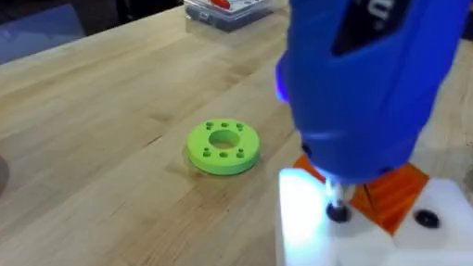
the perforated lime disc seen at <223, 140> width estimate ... 85 mm
